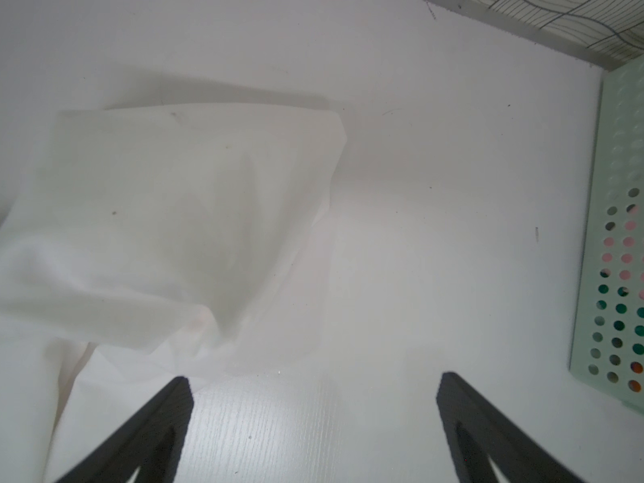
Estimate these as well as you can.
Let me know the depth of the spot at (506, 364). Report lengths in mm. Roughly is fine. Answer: 284
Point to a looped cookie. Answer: Looped cookie not found
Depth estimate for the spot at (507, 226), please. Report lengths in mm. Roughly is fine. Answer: 288
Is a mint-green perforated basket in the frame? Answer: Yes
